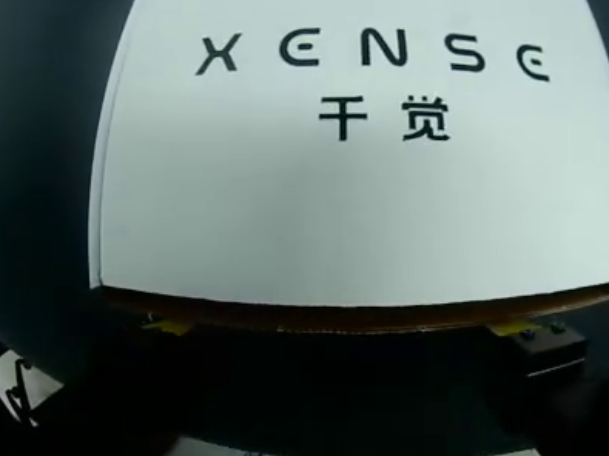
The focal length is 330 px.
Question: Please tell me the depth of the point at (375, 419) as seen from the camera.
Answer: about 0.129 meters

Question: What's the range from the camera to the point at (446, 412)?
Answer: about 0.125 meters

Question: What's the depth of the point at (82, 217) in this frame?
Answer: about 0.148 meters

